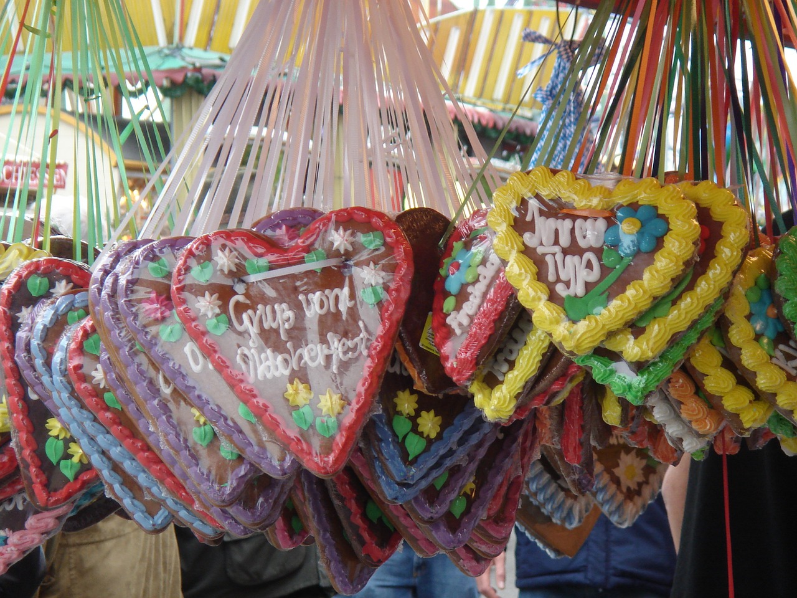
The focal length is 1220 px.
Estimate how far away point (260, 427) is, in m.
0.737
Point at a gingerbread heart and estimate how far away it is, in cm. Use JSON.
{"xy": [162, 385], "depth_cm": 75.6}
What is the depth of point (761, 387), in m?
0.703
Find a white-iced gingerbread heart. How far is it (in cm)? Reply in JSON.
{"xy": [301, 323], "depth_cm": 74.4}
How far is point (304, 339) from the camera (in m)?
0.742
